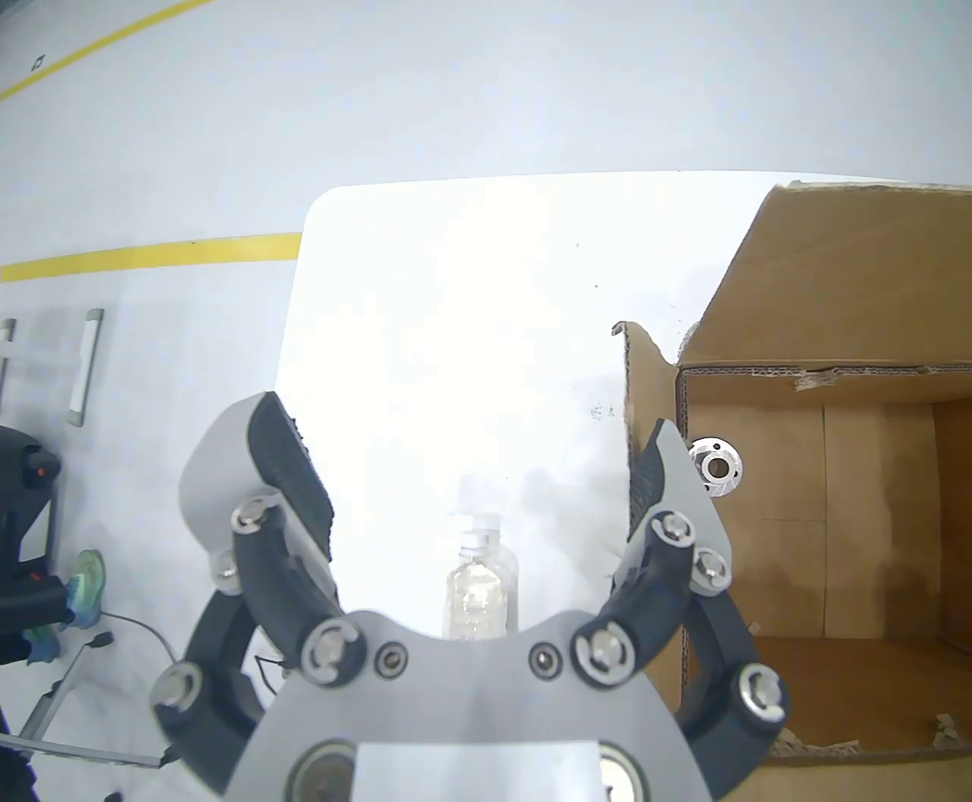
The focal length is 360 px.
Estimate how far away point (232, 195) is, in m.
1.321
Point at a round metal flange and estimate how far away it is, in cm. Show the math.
Pixel: (717, 460)
Edges: (706, 438), (731, 491)
Size in pixels = √((731 − 706)² + (491 − 438)²) = 59 px
True size ≈ 5.6 cm
Distance = focal length × true size ÷ size in pixels = 360 × 5.6 ÷ 59 = 34.2 cm
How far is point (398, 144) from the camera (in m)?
1.205
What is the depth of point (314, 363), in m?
0.462
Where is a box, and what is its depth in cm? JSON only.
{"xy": [828, 355], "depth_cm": 20.3}
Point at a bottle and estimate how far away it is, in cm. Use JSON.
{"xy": [477, 600], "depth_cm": 34.7}
